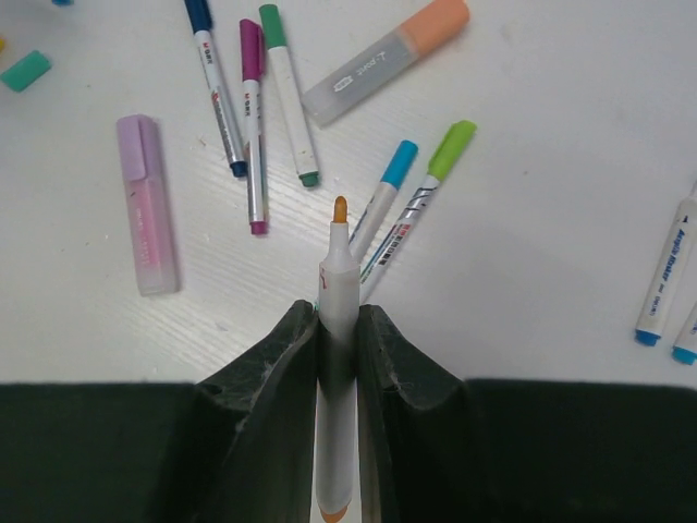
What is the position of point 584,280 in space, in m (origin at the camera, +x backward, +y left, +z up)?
(-0.263, -0.148, -0.014)

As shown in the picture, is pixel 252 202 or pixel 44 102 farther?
pixel 44 102

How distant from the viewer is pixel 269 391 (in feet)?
0.23

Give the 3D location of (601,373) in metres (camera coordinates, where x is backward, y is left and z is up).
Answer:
(-0.259, -0.157, -0.070)

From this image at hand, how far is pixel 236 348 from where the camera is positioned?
0.27 meters

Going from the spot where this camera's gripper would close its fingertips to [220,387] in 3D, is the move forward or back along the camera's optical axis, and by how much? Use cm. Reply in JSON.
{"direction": "back", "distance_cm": 7.6}

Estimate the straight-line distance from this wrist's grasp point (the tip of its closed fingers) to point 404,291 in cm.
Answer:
12.6

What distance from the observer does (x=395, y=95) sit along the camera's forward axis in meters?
0.28

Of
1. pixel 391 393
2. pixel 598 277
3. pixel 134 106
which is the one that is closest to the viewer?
pixel 391 393

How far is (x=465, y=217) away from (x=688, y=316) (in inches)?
5.77

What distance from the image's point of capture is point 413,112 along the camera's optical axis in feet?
0.90

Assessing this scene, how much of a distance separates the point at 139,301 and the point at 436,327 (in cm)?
19.1

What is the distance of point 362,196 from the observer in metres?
0.27

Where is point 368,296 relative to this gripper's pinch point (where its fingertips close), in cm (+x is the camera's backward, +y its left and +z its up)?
(-12.0, -1.7, -0.6)

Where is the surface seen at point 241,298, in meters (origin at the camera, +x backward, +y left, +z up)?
(-0.274, 0.067, -0.025)

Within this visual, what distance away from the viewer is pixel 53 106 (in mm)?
289

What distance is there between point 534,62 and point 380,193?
0.434 ft

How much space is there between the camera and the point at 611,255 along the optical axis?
0.26m

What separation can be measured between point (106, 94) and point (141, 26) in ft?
0.17

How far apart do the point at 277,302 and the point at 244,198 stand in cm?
7.0

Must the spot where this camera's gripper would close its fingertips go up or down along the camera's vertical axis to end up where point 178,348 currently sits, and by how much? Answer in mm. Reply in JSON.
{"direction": "down", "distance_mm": 39}

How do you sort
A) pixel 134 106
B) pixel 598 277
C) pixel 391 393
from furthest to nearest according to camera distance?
pixel 134 106 > pixel 598 277 > pixel 391 393

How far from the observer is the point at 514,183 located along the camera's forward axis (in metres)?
0.27

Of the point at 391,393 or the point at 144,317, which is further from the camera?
the point at 144,317

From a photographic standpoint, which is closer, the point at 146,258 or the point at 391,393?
the point at 391,393

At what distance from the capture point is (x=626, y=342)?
25.9cm

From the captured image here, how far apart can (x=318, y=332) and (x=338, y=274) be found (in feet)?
0.07
